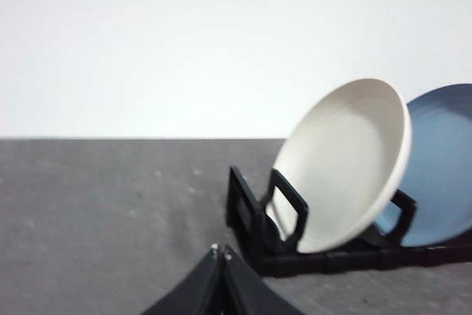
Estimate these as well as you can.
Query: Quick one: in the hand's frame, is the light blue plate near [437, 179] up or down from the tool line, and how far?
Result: 7.3 centimetres down
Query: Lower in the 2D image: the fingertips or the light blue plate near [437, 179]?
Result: the fingertips
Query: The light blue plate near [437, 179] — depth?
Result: approximately 42.5 centimetres
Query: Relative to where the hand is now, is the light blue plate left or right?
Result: right
